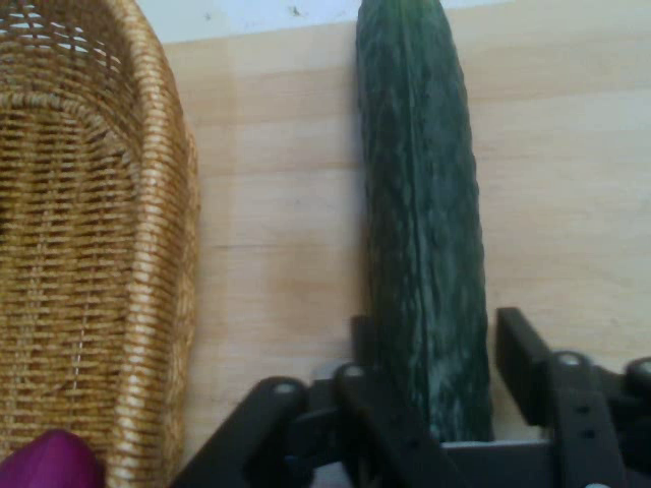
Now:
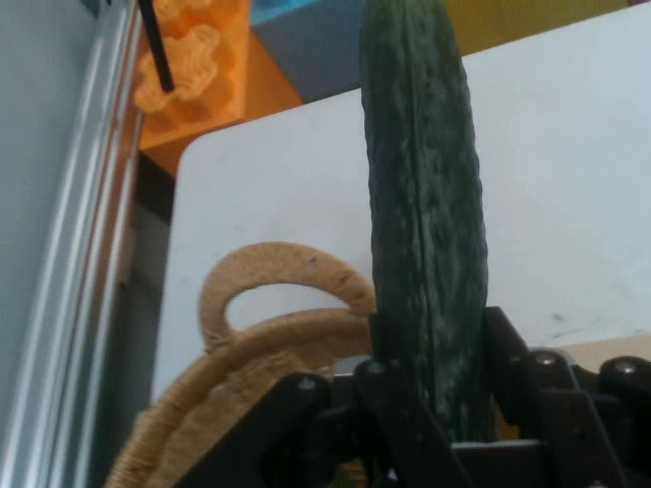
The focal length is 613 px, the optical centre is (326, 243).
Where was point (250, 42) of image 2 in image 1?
out of view
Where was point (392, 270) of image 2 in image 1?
moved
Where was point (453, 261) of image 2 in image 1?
moved
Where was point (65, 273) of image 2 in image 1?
out of view
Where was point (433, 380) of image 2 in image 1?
moved
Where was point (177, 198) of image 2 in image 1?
out of view
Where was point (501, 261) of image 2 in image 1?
out of view
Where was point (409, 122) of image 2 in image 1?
moved
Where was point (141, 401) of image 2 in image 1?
out of view
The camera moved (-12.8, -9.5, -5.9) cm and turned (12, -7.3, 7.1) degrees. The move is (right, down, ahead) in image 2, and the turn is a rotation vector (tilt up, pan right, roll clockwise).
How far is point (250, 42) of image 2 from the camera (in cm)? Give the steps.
Match in image 1: out of view, so can't triangulate
Estimated depth ≈ 79.3 cm
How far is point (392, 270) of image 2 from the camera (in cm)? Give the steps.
Match in image 1: it moved, so can't triangulate
Estimated depth ≈ 16.9 cm
